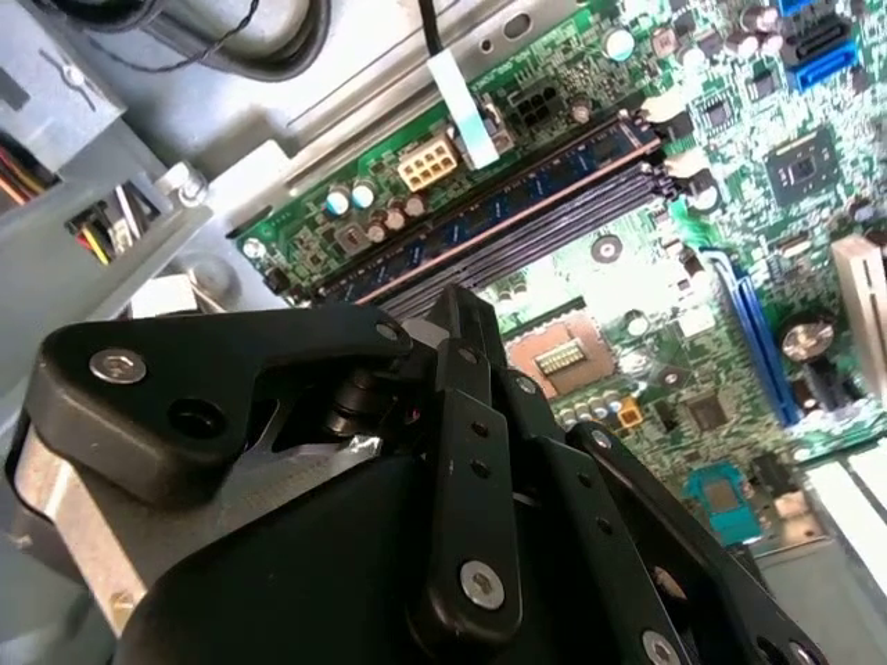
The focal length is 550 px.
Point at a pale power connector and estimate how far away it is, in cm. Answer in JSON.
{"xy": [427, 165], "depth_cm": 18.4}
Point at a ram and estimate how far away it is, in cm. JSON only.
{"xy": [499, 208], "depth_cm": 17.8}
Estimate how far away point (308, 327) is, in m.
0.100
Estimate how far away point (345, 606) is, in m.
0.060
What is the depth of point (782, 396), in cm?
24.1
